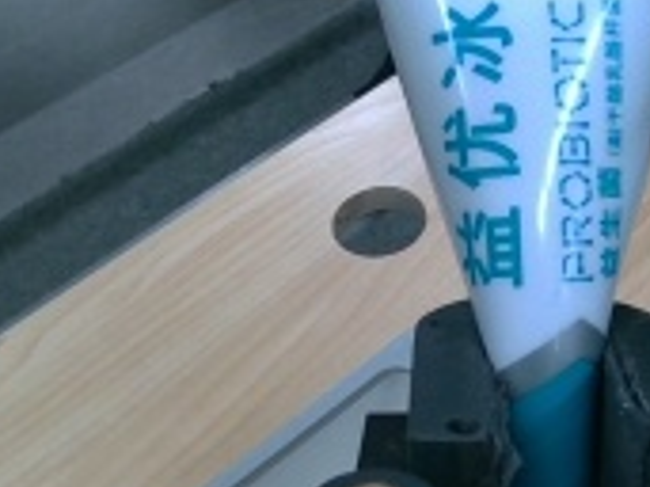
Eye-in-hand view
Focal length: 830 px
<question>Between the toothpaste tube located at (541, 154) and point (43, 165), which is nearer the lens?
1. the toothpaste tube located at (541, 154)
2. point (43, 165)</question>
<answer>1</answer>
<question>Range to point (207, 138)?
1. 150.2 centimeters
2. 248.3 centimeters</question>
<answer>1</answer>
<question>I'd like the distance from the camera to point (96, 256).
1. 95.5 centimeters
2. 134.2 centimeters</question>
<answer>2</answer>
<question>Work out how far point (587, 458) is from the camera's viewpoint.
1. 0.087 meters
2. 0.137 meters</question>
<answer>1</answer>
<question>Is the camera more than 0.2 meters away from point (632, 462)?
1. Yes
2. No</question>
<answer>2</answer>
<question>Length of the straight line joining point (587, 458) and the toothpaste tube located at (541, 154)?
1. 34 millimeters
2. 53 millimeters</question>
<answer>1</answer>
